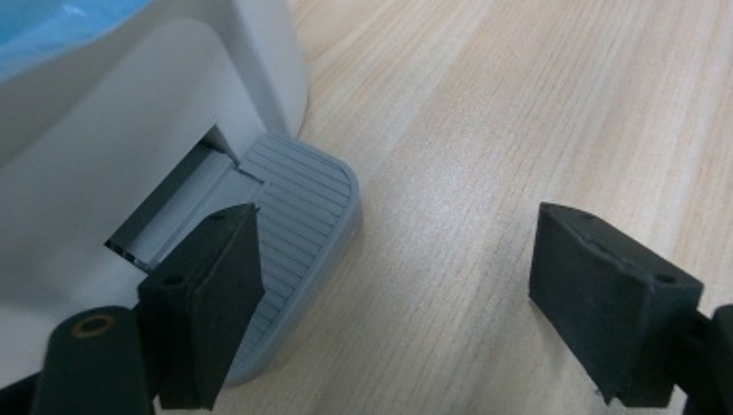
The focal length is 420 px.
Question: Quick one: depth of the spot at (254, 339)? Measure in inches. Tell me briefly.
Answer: 4.2 inches or so.

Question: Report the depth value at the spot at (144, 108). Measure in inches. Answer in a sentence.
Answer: I'd estimate 3.7 inches.

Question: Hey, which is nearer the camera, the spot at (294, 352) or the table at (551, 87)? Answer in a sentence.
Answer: The spot at (294, 352) is nearer the lens.

